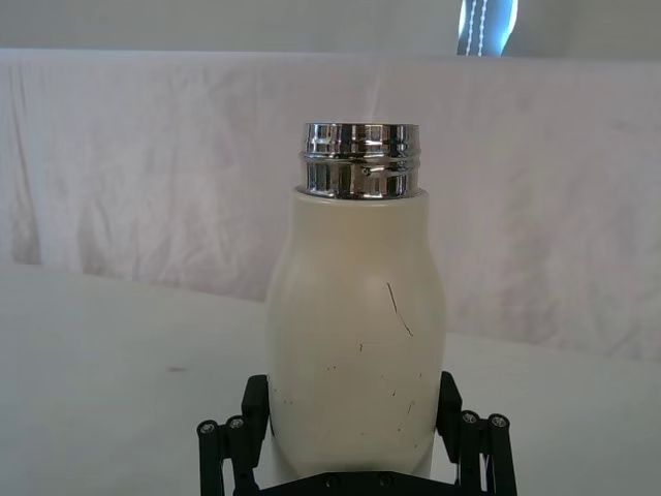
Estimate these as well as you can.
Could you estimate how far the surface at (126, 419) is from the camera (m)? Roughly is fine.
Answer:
Somewhere near 0.32 meters.
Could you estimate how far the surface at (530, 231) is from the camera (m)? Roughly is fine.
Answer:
Somewhere near 0.49 meters.
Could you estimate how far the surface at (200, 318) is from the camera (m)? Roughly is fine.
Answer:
Somewhere near 0.48 meters.
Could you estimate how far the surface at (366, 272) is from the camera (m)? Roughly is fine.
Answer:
Somewhere near 0.12 meters.
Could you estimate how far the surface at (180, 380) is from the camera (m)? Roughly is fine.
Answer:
Somewhere near 0.37 meters.
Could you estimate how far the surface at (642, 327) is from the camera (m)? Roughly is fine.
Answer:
Somewhere near 0.49 meters.
